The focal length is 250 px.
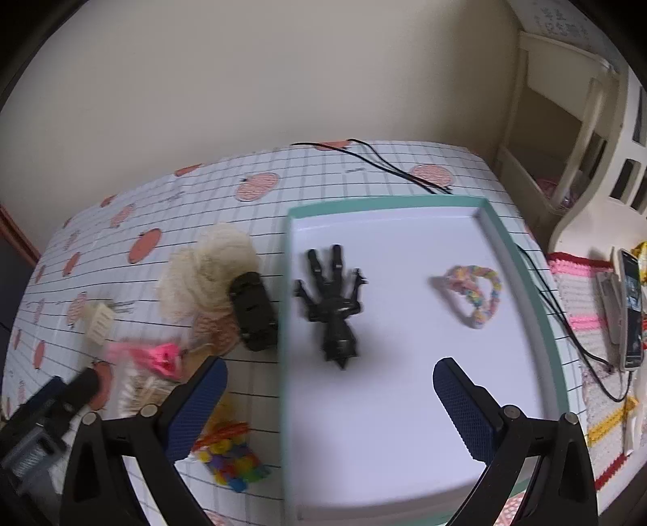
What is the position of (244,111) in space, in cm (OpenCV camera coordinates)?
(-15.8, -32.8, 36.4)

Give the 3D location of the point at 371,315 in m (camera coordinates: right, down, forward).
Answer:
(0.037, 0.025, 0.211)

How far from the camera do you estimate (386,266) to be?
235mm

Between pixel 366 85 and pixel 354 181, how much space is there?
0.208m

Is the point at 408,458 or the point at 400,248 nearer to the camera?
the point at 408,458

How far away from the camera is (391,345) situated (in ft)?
0.640

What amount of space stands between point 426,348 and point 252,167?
37.2 centimetres

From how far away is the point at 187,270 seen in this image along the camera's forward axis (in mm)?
209

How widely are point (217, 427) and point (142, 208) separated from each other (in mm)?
438

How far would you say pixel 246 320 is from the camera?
19.5 centimetres

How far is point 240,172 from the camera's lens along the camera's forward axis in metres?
0.369

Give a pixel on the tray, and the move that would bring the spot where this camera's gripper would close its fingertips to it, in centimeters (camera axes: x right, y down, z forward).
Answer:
(384,424), offset (4.1, 6.7, 3.3)

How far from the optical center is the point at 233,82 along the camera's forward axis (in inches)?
12.26

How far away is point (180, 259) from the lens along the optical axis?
212mm

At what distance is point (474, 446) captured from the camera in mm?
62

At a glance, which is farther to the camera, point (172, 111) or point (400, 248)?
point (172, 111)

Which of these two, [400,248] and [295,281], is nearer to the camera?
[295,281]

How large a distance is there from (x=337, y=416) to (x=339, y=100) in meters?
0.469
